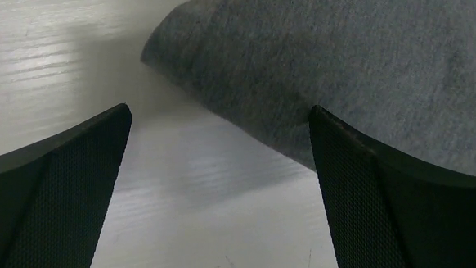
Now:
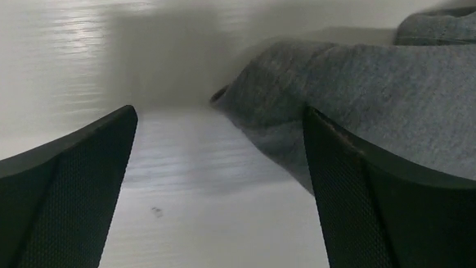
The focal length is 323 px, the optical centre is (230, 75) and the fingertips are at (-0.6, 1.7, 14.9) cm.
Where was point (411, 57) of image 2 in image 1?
out of view
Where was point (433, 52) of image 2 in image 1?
out of view
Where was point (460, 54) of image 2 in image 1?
out of view
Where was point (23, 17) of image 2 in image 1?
out of view
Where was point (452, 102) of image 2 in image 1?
[369, 20]
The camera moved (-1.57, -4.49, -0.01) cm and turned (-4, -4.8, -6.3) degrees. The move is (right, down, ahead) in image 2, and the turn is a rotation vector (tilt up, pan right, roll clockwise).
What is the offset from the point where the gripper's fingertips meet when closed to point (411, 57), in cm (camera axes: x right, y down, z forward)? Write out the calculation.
Match in image 1: out of view, so can't triangulate
Depth by eye ≈ 13.8 cm
Right of the camera = (x - centre x) · depth / focal length = (411 - 230) · 13.8 / 323 = 7.7 cm
Down from the camera = (y - centre y) · depth / focal length = (57 - 75) · 13.8 / 323 = -0.8 cm
Offset = (right, down, depth) - fingertips = (7.7, -0.8, 13.8) - (-0.6, 1.7, 14.9) = (8.3, -2.5, -1.1) cm
Between the fingers? no
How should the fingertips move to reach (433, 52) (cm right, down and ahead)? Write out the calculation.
Match in image 1: out of view, so can't triangulate
Depth by eye ≈ 13.9 cm
Right of the camera = (x - centre x) · depth / focal length = (433 - 230) · 13.9 / 323 = 8.7 cm
Down from the camera = (y - centre y) · depth / focal length = (52 - 75) · 13.9 / 323 = -1.0 cm
Offset = (right, down, depth) - fingertips = (8.7, -1.0, 13.9) - (-0.6, 1.7, 14.9) = (9.3, -2.7, -1.0) cm
Between the fingers? no
